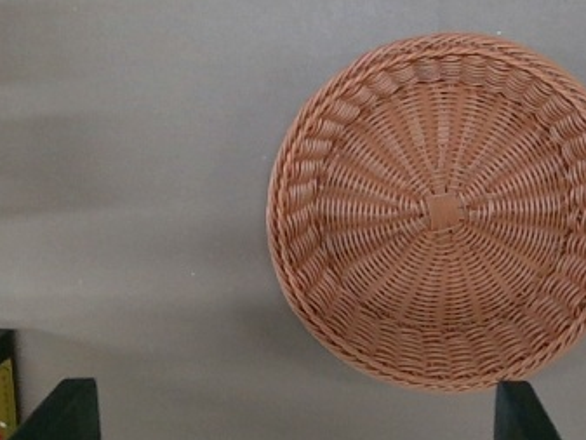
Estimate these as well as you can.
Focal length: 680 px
The point at <298, 82> has a depth from the camera of 57.9 centimeters.
From the lens, the vacated basket near <452, 213> is about 57.0 centimeters away.
From where the picture was taken, the point at <33, 265> is about 63.8 centimeters away.
From the viewpoint of this photo, the point at <332, 303> is 58.3 centimeters away.
The 3D distance between the vacated basket near <452, 213> and the point at <322, 341> comes to 15.4 centimeters.
The distance from the camera to the point at <213, 404> is 64.4 centimeters.
